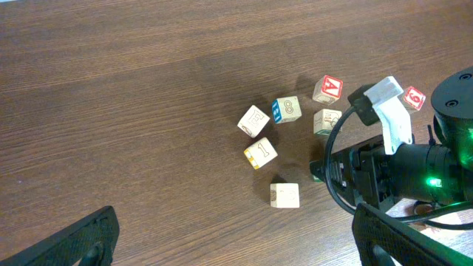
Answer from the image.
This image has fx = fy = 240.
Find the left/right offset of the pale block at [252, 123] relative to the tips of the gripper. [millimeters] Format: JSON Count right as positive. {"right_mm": 21}
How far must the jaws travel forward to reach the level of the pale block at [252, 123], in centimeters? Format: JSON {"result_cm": 22.7}
